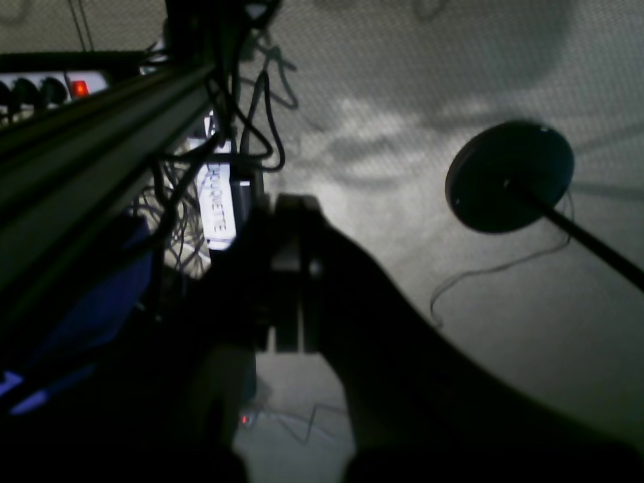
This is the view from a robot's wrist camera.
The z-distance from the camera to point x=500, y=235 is 793 millimeters.
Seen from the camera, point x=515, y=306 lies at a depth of 889 millimeters.
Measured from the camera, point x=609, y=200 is 762 millimeters away.
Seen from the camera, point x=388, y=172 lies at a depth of 713 millimeters.
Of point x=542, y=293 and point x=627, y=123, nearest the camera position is point x=627, y=123.
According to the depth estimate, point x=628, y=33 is 612 millimeters from the camera.
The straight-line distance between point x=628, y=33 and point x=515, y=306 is 555 millimeters.
